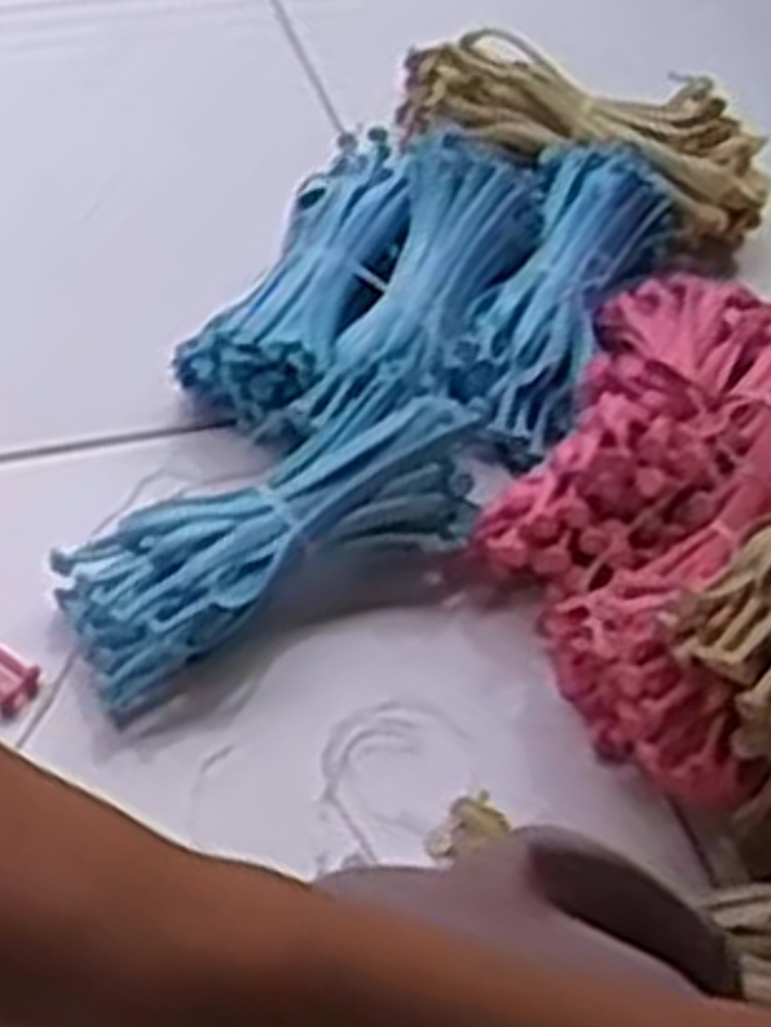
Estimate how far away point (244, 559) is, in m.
0.889
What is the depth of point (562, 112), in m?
1.103
